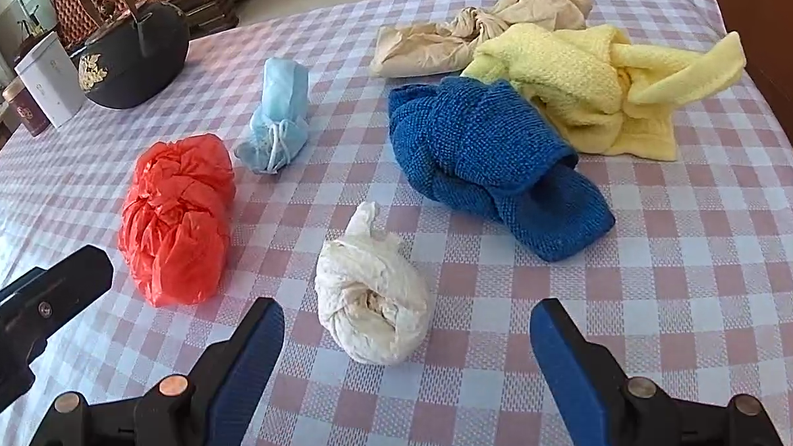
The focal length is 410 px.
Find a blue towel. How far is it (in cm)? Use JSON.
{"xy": [487, 151], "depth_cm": 14.7}
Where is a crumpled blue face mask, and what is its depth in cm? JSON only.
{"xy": [278, 118], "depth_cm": 21.9}
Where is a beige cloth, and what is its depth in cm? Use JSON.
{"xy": [467, 33], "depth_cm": 23.8}
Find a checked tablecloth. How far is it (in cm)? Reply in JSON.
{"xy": [698, 336], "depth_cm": 11.4}
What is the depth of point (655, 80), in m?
0.15
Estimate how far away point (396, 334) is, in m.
0.12
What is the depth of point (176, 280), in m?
0.15
